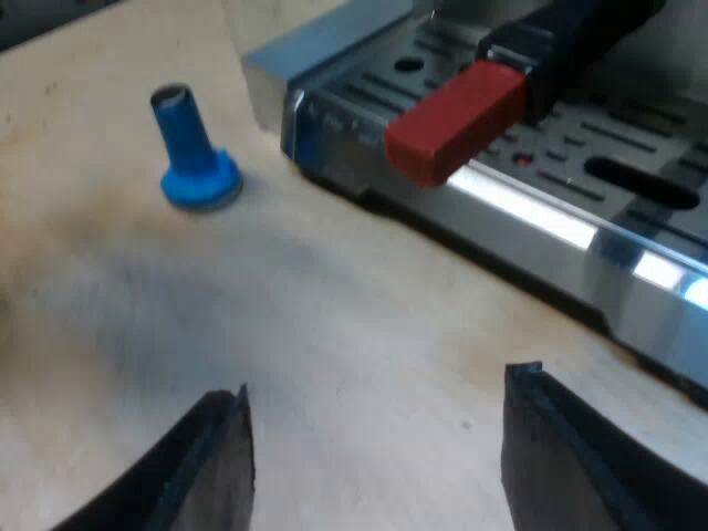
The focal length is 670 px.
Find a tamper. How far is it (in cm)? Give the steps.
Position in the image: (190, 149)
Endpoints: (150, 98), (217, 207)
Apparent span = sqrt((217 - 150)^2 + (207 - 98)^2) = 128 px
True span ≈ 7.4 cm
Distance from the camera = focal length * true span / apparent span = 670 * 7.4 / 128 = 38.7 cm
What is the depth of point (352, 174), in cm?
39.6
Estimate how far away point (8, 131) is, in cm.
52.8
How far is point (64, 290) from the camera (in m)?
0.397
